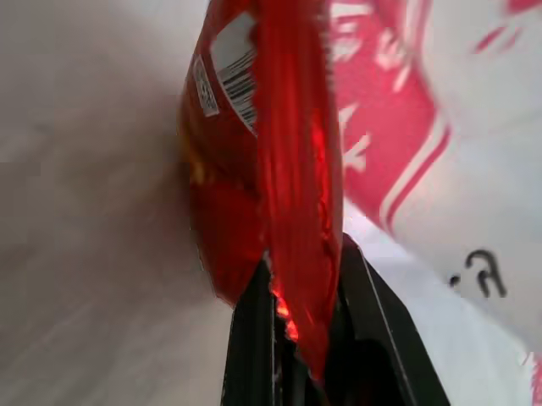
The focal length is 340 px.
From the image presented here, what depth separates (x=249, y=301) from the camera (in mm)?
68

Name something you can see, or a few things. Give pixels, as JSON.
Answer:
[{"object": "glossy red snack packet", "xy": [262, 161]}]

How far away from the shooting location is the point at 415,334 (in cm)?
6.3

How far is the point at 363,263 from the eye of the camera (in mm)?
74

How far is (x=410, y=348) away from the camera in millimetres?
60

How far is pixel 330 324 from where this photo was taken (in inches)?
2.54

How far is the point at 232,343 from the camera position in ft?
0.202

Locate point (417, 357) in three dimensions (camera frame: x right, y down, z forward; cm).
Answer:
(2.7, 2.8, 6.0)

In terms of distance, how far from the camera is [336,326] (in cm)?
6.5

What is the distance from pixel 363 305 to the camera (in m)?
0.063
